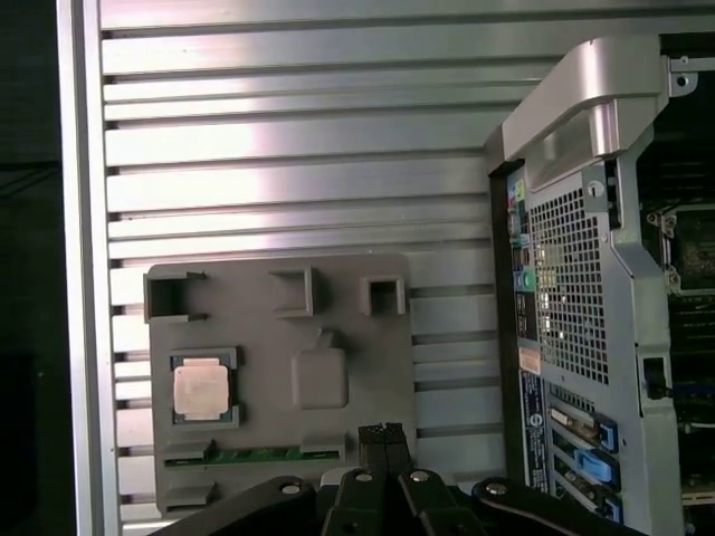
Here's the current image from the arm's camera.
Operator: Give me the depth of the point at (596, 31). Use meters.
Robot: It's roughly 0.390m from the lens.
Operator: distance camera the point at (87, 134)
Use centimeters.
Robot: Around 38.1cm.
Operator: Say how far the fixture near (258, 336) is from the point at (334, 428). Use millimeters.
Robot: roughly 99mm
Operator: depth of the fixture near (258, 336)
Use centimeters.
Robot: 37.0cm, roughly.
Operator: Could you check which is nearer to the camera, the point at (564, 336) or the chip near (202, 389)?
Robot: The point at (564, 336), I think.
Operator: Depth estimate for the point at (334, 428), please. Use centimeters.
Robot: It's 36.8cm away.
